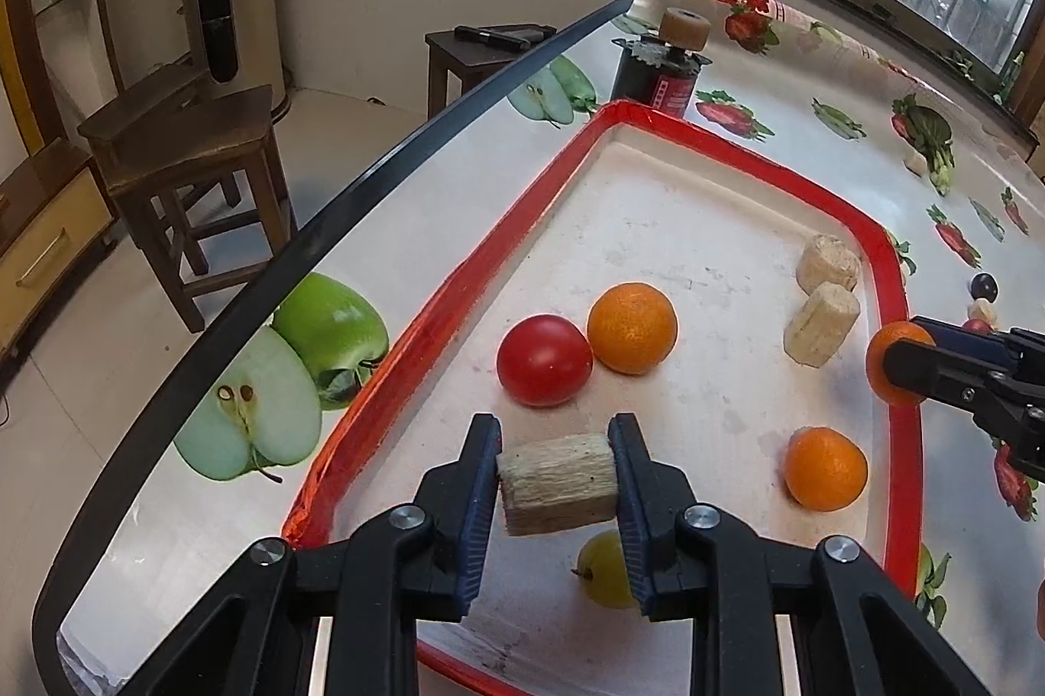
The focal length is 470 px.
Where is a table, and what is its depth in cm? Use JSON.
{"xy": [806, 134], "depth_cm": 39.1}
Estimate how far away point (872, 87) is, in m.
0.485
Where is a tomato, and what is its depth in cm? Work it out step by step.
Pixel: (544, 359)
Opposite edges: (502, 388), (585, 335)
Span in pixels = sqrt((585 - 502)^2 + (388 - 335)^2) = 98 px
True span: about 3.4 cm
Depth = focal length * true span / span in pixels = 470 * 3.4 / 98 = 16.3 cm
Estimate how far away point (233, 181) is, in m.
1.194
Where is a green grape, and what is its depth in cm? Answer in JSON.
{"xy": [607, 570], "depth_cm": 11.7}
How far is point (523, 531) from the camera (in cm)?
10.0
